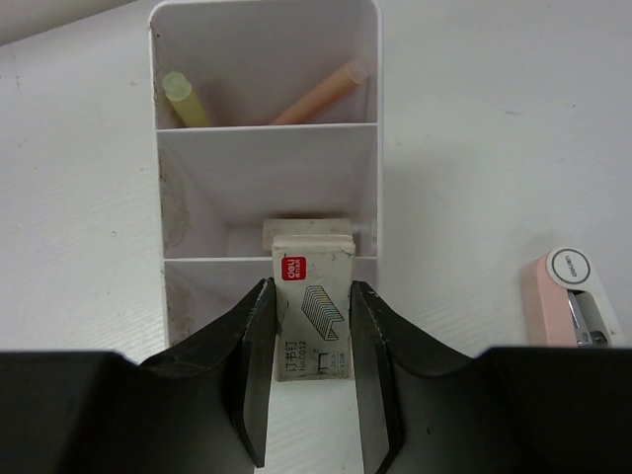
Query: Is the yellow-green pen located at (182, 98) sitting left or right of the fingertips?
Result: Left!
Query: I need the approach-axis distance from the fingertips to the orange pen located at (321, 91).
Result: The orange pen located at (321, 91) is 9.5 cm ahead.
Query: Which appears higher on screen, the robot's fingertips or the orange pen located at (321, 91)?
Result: The orange pen located at (321, 91) is higher in the picture.
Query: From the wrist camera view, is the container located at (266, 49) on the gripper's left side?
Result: Yes.
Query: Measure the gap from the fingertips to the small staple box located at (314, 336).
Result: It's 1.7 cm.
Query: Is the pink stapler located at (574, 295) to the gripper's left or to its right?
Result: Right, that's it.
